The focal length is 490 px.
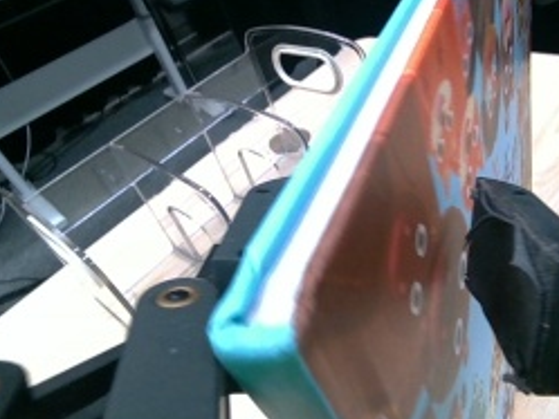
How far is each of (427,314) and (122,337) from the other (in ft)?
1.229

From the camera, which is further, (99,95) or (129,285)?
(99,95)

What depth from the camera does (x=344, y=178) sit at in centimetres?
6.5

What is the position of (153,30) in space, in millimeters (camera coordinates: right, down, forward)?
(-501, -730, 2032)

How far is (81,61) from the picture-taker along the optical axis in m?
2.029

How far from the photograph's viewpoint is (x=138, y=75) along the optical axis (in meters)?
2.438

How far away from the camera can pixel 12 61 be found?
6.499 feet

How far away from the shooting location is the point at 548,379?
0.076 m

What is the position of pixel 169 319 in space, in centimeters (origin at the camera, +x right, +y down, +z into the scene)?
(-1.5, 1.5, 7.0)

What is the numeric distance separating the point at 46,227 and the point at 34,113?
191.1 centimetres

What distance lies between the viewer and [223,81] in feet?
1.480

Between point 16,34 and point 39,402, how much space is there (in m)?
2.223

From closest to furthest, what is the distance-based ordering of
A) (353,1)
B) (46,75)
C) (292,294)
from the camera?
(292,294)
(353,1)
(46,75)

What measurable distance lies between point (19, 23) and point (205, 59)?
828 mm

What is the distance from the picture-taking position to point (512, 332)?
0.081 metres

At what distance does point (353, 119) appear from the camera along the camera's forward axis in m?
0.074

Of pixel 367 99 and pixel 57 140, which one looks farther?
pixel 57 140

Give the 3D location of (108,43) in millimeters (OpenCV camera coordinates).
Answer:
(-683, -677, 2059)

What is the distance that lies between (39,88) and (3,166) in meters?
0.326

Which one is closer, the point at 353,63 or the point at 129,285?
the point at 353,63

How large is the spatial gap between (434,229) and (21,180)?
84.31 inches

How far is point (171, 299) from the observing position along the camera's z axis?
7.5 cm

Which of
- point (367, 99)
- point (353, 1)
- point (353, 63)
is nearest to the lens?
point (367, 99)
